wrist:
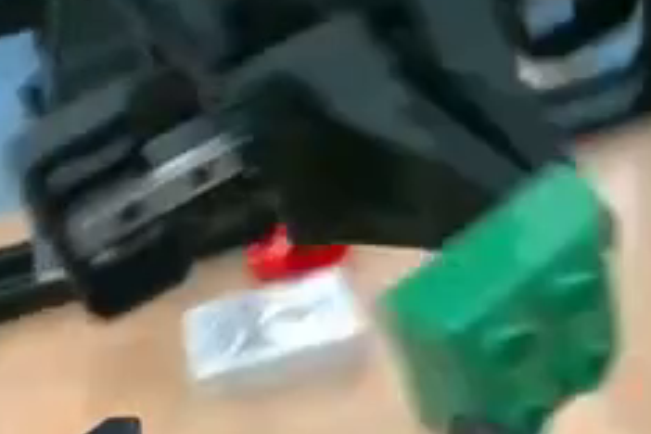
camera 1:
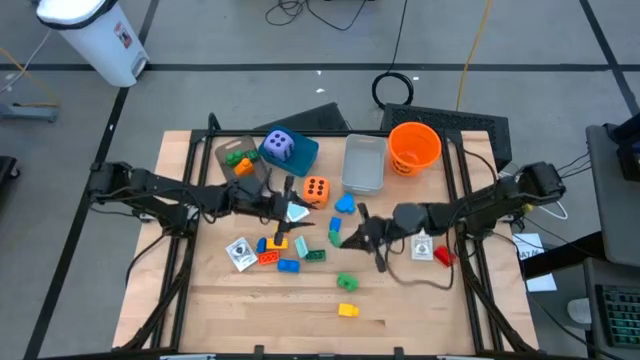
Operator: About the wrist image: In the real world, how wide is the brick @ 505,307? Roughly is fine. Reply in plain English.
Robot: A grasp on the brick @ 505,307 requires a jaw opening of about 45 millimetres.
